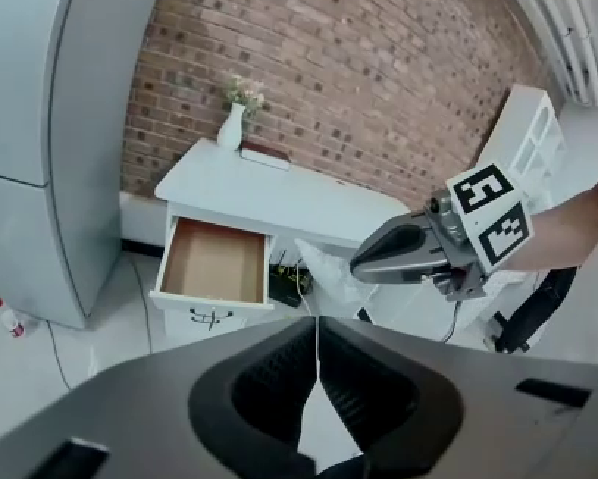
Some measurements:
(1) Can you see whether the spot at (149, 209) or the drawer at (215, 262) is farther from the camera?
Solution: The spot at (149, 209)
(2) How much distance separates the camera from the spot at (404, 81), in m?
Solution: 0.994 m
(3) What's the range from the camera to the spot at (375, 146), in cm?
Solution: 122.5 cm
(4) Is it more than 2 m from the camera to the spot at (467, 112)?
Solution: No
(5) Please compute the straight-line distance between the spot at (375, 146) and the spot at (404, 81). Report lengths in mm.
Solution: 428 mm
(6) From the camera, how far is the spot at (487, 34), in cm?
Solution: 80.8 cm
